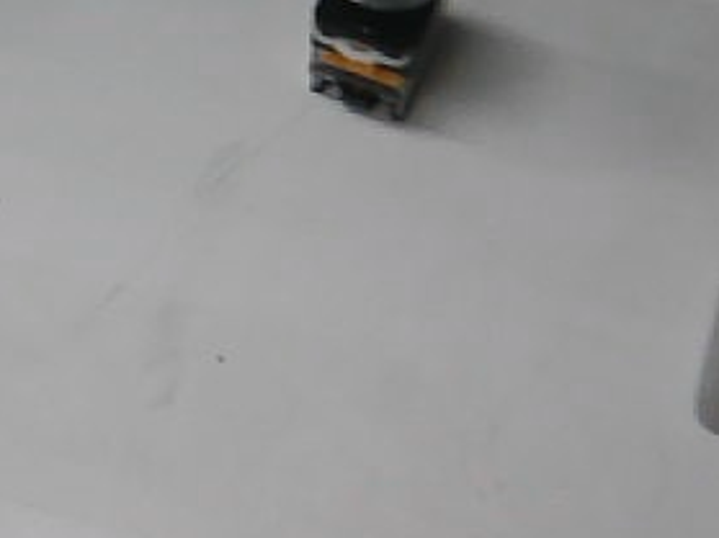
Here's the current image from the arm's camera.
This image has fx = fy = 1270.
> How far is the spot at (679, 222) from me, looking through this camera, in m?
Roughly 0.361m.
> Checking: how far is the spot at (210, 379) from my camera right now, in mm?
The depth is 334mm.
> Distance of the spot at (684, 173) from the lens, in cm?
Around 36.6cm.
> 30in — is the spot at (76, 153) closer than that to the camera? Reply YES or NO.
YES
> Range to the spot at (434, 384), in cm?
33.9cm from the camera.
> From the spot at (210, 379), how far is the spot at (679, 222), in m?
About 0.135m.
